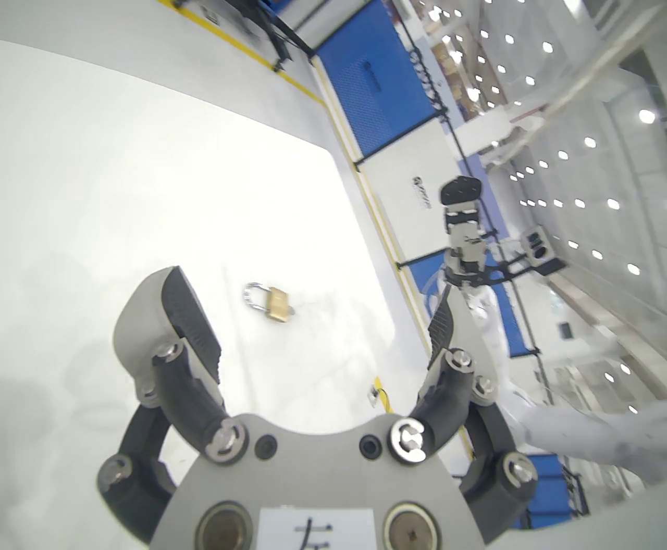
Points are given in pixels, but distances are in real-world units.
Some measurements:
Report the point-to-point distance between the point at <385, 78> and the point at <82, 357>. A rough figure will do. 361 cm
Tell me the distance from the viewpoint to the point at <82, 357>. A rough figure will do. 19 cm
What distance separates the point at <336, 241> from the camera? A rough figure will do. 60 cm
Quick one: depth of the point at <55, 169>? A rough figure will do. 20 cm
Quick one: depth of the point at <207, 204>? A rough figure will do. 33 cm
